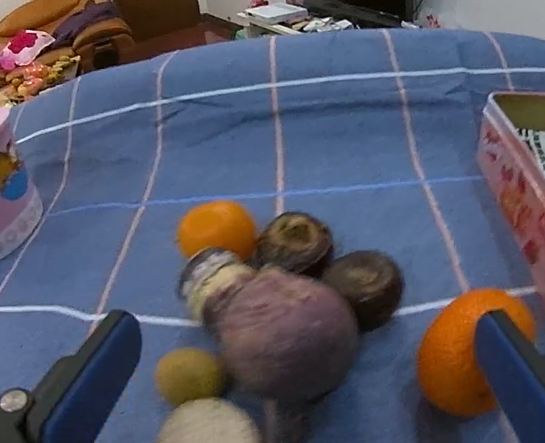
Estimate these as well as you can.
How do point (x=361, y=104) and point (x=436, y=274) compare, which is closer to the camera?
Answer:
point (x=436, y=274)
If you measured from the camera, would point (x=257, y=407) or point (x=35, y=414) be closer?
Answer:
point (x=35, y=414)
Is point (x=451, y=67) more distant from the camera than 10 centimetres? Reply YES or NO.
Answer:
YES
Say how far point (x=436, y=274) is from point (x=451, y=67).
Answer:
17 centimetres
Report the depth value at point (x=422, y=148).
Answer:
26 centimetres
Estimate the distance between the camera and point (x=267, y=53).
Answer:
29 centimetres
